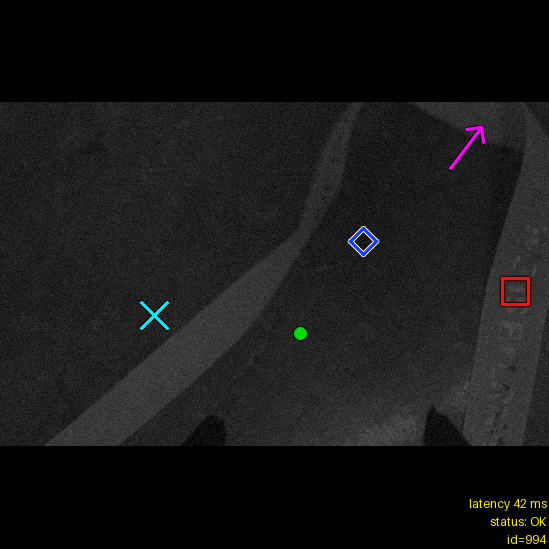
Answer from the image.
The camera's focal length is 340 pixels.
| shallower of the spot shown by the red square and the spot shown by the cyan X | the spot shown by the red square |
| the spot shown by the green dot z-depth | 16.8cm |
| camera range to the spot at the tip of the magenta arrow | 13.0cm |
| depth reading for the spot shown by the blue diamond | 15.2cm |
